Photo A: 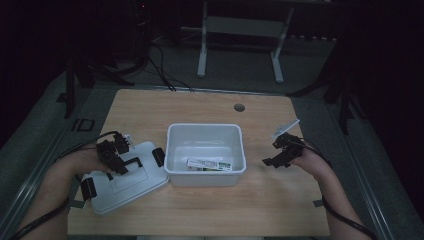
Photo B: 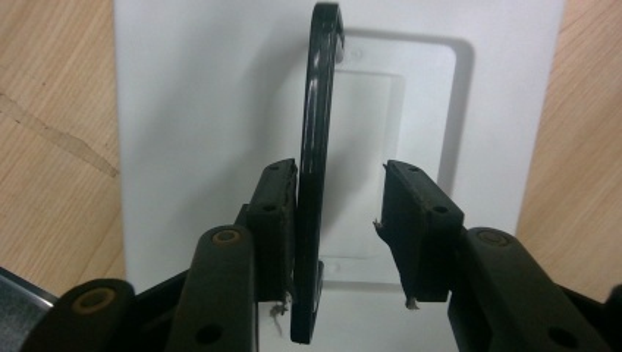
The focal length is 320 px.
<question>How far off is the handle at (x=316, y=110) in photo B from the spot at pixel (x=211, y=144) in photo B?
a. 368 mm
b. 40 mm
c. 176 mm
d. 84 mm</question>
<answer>d.</answer>
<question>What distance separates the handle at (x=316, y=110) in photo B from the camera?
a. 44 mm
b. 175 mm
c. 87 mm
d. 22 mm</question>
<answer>c.</answer>
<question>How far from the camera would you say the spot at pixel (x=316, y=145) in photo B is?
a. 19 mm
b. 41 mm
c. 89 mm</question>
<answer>c.</answer>
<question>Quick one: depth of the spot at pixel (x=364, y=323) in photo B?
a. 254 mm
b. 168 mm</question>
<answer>b.</answer>
